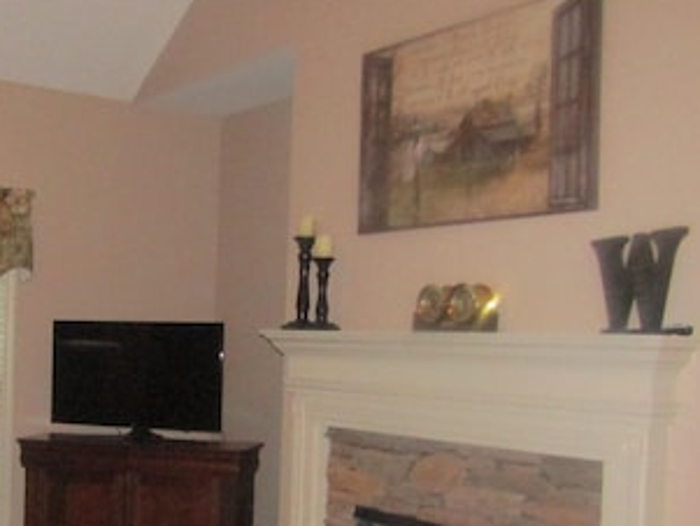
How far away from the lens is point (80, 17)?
16.8ft

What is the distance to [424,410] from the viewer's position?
3728 mm

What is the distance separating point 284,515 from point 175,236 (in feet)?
6.93

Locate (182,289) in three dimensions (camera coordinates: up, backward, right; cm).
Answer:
(-15, -585, -97)

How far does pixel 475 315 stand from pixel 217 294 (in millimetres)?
2633

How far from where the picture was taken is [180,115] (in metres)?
5.93

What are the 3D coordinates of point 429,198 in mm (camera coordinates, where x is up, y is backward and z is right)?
(233, -3925, 286)

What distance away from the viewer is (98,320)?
213 inches

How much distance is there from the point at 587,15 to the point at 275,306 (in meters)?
2.52

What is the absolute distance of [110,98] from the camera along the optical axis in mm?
5654

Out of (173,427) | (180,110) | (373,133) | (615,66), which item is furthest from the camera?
(180,110)

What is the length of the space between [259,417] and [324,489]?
137 centimetres

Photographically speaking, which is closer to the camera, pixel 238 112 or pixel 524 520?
pixel 524 520

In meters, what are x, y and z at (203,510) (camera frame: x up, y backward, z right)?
(-1.16, -4.68, -0.68)

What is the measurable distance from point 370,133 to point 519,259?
2.95 ft

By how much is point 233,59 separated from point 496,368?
7.35 feet

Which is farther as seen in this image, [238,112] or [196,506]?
[238,112]

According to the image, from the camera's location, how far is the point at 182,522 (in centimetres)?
469

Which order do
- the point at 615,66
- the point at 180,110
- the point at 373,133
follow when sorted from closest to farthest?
the point at 615,66 → the point at 373,133 → the point at 180,110

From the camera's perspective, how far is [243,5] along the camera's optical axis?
4.94 metres

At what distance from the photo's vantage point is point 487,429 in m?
3.51

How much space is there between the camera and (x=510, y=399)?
3439 mm

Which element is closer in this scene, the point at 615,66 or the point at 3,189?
the point at 615,66
